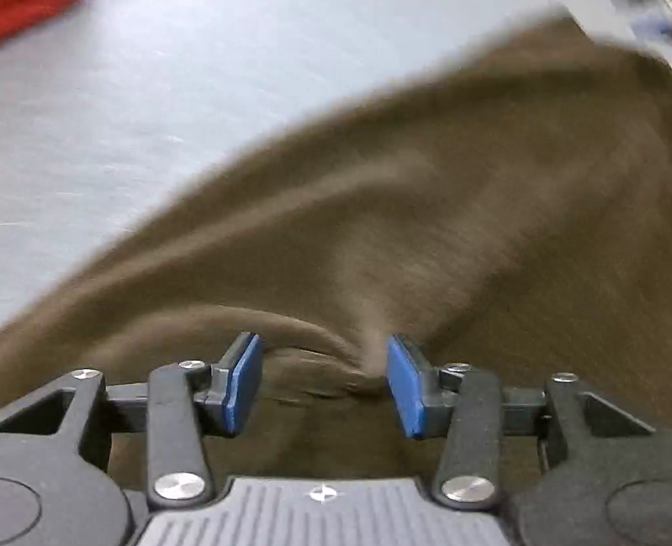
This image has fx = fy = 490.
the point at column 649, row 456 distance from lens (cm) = 6.4
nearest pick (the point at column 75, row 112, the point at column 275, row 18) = point at column 75, row 112
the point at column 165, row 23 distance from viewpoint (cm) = 52.4
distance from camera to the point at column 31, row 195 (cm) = 36.5
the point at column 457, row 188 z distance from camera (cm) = 33.4
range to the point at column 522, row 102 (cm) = 38.1
